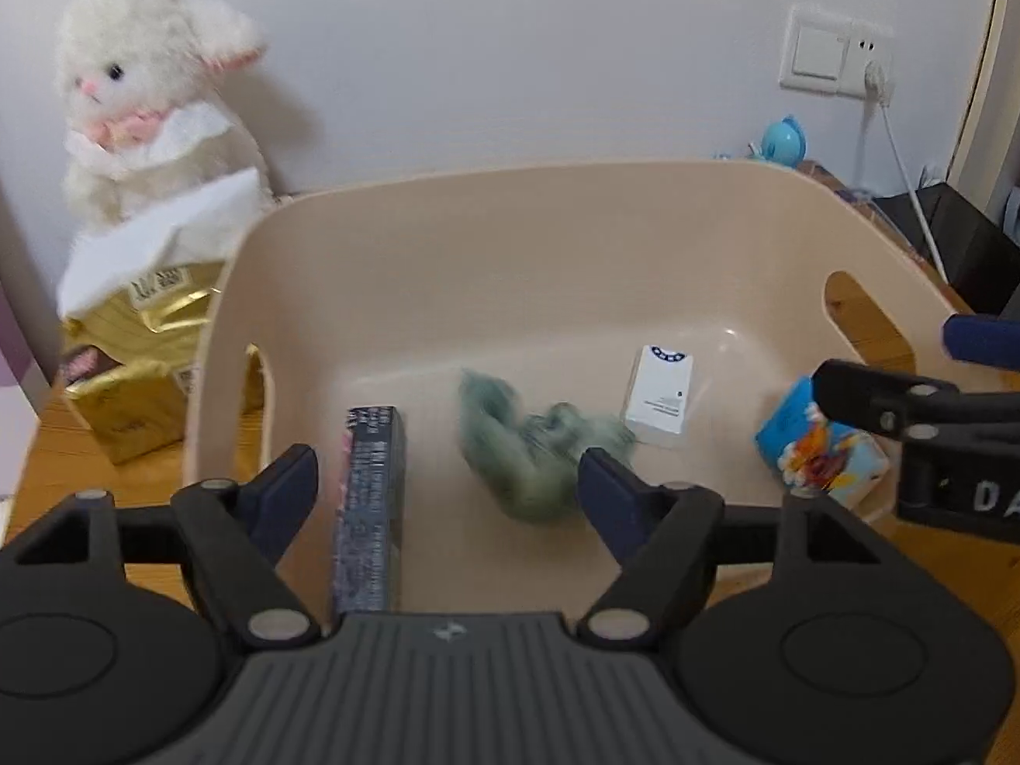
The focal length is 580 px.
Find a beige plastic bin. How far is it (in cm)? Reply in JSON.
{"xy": [512, 200], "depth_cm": 28.2}
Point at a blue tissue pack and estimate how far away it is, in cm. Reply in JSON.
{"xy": [818, 448], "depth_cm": 24.4}
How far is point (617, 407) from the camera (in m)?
0.307
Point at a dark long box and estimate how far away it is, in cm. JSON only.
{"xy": [370, 495], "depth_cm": 25.1}
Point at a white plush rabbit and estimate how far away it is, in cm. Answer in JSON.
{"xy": [155, 84], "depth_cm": 32.3}
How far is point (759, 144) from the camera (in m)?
0.551
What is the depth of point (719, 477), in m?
0.270
